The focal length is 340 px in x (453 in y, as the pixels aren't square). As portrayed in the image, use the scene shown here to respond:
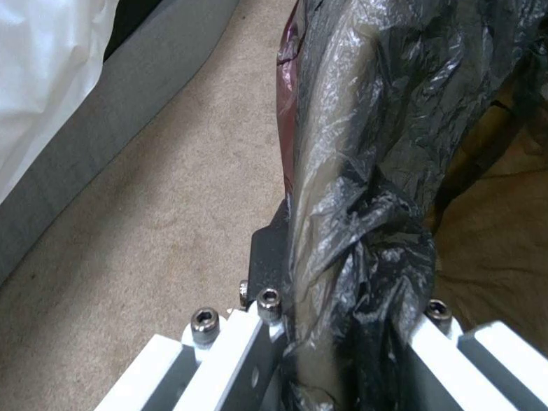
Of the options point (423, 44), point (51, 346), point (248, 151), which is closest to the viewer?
point (423, 44)

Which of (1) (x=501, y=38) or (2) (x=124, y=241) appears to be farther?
(2) (x=124, y=241)

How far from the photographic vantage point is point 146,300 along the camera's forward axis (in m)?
0.59

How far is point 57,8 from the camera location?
16.26 inches

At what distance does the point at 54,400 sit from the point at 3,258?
0.22 m

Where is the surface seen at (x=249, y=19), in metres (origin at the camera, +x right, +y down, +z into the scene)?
(-0.077, -0.442, 1.074)

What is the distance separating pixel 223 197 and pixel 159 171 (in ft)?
0.53

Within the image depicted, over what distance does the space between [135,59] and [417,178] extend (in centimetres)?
67.9

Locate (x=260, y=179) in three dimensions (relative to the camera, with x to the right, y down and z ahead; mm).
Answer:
(-27, -41, 708)

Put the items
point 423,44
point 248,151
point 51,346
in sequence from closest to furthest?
point 423,44 → point 51,346 → point 248,151

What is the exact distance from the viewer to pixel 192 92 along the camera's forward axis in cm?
89.2

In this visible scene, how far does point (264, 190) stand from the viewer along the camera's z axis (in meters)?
0.69

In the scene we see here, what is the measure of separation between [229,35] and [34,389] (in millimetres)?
816

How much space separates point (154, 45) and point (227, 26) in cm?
37.7

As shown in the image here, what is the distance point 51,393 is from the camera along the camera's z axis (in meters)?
0.52

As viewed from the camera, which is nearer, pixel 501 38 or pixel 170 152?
pixel 501 38

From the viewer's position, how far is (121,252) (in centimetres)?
64.1

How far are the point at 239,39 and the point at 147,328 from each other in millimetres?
703

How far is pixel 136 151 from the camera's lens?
0.79 meters

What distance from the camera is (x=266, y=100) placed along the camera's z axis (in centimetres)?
85.0

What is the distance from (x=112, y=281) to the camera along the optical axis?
609 mm

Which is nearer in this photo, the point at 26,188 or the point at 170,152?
the point at 26,188

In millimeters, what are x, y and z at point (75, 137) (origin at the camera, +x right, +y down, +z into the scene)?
(-374, -97, 642)
